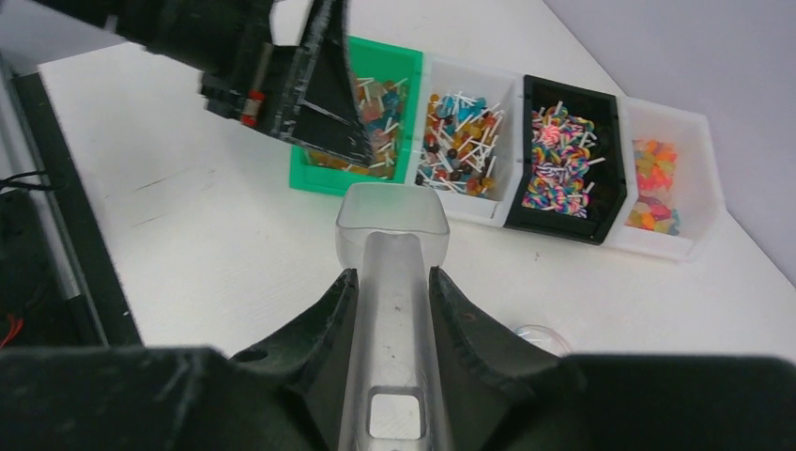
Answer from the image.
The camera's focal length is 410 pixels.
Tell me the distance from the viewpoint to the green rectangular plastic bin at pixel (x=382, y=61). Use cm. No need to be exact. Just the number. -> 47
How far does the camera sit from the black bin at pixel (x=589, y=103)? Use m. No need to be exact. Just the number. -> 0.49
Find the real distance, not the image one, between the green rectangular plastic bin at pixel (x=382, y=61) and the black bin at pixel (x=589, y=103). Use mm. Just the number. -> 258
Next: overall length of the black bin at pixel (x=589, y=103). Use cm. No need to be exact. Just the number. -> 18
